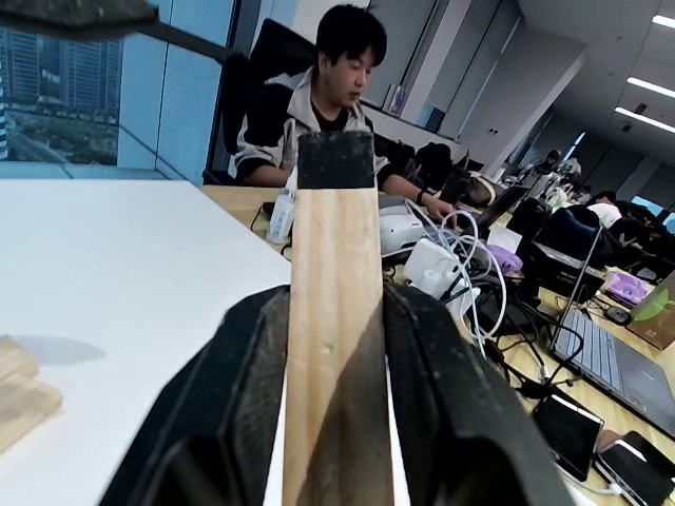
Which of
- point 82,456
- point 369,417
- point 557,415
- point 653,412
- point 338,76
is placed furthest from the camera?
point 338,76

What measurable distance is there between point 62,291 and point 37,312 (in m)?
0.036

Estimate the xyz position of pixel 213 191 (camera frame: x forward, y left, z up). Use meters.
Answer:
(0.706, 0.273, 0.179)

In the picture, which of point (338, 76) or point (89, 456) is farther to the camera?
point (338, 76)

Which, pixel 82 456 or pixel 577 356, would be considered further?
pixel 577 356

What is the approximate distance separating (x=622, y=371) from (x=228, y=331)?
0.885 m

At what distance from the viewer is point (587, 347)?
69.9 centimetres

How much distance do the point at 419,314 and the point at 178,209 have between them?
0.581 metres

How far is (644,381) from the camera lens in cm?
67.5

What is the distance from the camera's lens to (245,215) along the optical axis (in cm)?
66.0

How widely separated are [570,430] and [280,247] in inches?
20.65

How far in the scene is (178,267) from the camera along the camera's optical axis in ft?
1.417

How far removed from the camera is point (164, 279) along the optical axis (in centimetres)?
40.0

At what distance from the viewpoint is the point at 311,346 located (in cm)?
8.8

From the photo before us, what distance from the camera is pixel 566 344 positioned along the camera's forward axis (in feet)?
2.180

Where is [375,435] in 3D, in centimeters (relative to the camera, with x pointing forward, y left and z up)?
(8.1, -1.0, -4.1)

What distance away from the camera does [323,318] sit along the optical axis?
0.297ft

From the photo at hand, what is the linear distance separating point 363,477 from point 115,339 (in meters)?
0.318

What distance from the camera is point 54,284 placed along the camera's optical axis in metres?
0.334

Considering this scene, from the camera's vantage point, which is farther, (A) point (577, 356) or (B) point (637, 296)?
(B) point (637, 296)

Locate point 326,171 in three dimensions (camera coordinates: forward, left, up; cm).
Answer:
(10.8, 0.4, 3.4)

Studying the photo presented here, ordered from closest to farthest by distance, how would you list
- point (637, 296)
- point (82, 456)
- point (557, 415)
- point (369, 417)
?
point (369, 417), point (82, 456), point (557, 415), point (637, 296)

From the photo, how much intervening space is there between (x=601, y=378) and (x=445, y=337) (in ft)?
2.412
